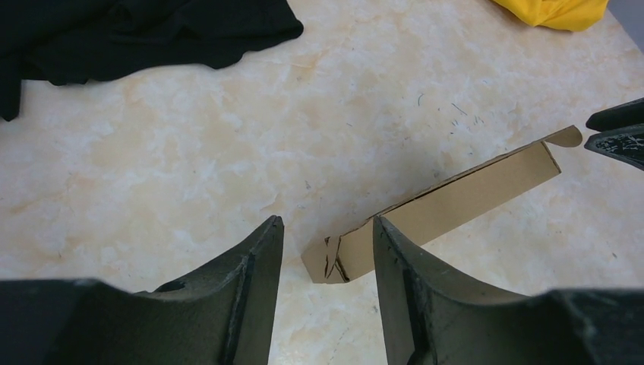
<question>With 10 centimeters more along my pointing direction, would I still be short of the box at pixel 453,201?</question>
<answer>No.</answer>
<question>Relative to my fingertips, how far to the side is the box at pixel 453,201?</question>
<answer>8.8 centimeters right.</answer>
